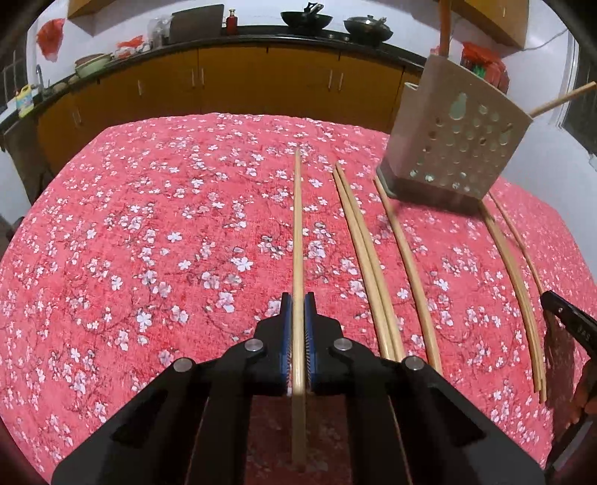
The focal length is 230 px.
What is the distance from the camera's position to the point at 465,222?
204 mm

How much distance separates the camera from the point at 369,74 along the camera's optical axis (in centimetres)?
97.5

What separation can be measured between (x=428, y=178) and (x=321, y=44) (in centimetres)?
115.8

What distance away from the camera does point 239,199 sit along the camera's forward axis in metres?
0.18

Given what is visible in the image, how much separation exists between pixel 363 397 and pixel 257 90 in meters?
1.35

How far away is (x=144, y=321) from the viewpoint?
0.11 meters

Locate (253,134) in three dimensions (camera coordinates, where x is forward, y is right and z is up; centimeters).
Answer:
(25.9, -5.4, 13.4)

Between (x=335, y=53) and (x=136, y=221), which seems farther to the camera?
(x=335, y=53)

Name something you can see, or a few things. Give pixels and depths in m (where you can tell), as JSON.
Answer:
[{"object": "holder", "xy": [451, 149], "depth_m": 0.159}, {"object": "counter", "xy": [180, 46]}, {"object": "chopsticks", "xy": [511, 261]}]

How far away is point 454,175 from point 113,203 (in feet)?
1.08

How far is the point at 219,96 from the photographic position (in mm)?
1053

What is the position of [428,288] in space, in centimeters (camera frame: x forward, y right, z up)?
(14.6, 9.5, -3.3)

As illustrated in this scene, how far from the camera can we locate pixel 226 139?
0.24 m

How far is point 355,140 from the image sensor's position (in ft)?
0.91

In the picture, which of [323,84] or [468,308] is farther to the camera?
[323,84]

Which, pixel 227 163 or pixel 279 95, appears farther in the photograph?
pixel 279 95

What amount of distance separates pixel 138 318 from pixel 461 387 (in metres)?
0.21

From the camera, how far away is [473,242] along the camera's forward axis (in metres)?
0.19
